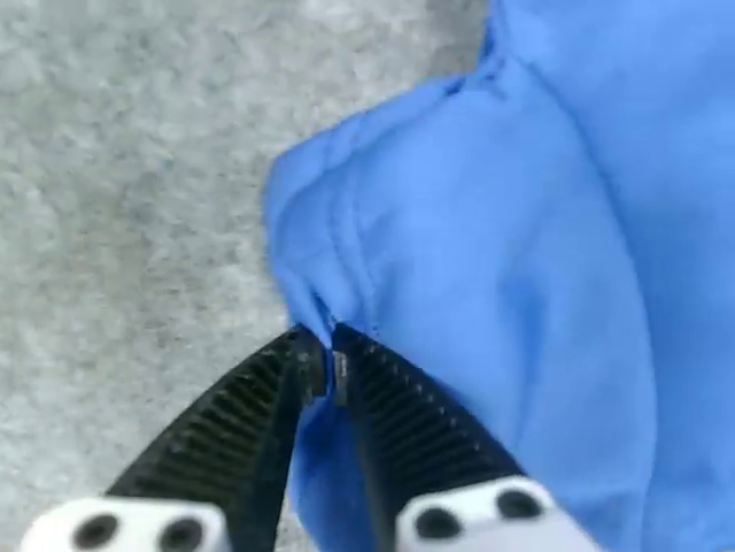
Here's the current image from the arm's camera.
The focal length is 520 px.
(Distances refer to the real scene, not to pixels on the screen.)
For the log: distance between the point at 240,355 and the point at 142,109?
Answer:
About 59 mm, straight-line.
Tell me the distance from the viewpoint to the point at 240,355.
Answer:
Somewhere near 126 mm.
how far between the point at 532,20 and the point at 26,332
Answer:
That's roughly 129 mm.
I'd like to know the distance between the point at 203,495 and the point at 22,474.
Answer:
Approximately 106 mm.
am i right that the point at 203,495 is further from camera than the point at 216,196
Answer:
No
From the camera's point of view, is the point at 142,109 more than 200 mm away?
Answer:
No
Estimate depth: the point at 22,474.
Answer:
Somewhere near 152 mm.
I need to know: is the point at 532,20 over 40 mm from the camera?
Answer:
Yes
